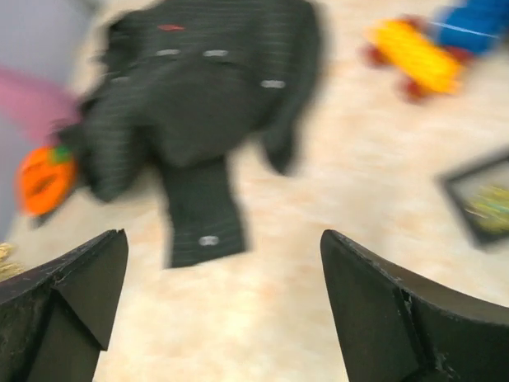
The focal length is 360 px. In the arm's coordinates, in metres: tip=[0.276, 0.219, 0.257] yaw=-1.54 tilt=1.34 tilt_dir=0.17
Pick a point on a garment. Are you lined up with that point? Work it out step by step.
Garment: pixel (211, 59)
Going straight down, the gripper lands at: (351, 301)
Gap right in the image ≈ -0.115 m
Gap up in the image ≈ 0.293 m
Image right, in the arm's axes = (cos(yaw), sin(yaw)) = (cos(-1.54), sin(-1.54)) = (0.031, -1.000)
Image up, in the arm's axes = (-sin(yaw), cos(yaw)) = (1.000, 0.031)
Move = gap right × image right + gap up × image up = -0.115 × (0.031, -1.000) + 0.293 × (1.000, 0.031) = (0.289, 0.124) m
Target = tip + move = (0.276, 0.219) + (0.289, 0.124) = (0.565, 0.343) m
Distance to move = √(0.289² + 0.124²) = 0.314 m
Lined up (within 0.02 m)? 0.314 ≥ 0.02, so no
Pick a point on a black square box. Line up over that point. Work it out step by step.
Black square box: pixel (507, 200)
Going straight down, the gripper lands at: (351, 301)
Gap right in the image ≈ 0.142 m
Gap up in the image ≈ 0.071 m
Image right, in the arm's axes = (cos(yaw), sin(yaw)) = (cos(-1.54), sin(-1.54)) = (0.031, -1.000)
Image up, in the arm's axes = (-sin(yaw), cos(yaw)) = (1.000, 0.031)
Move = gap right × image right + gap up × image up = 0.142 × (0.031, -1.000) + 0.071 × (1.000, 0.031) = (0.075, -0.140) m
Target = tip + move = (0.276, 0.219) + (0.075, -0.140) = (0.351, 0.079) m
Distance to move = √(0.075² + (-0.140)²) = 0.159 m
Lined up before the move (within 0.02 m)? 0.159 ≥ 0.02, so no
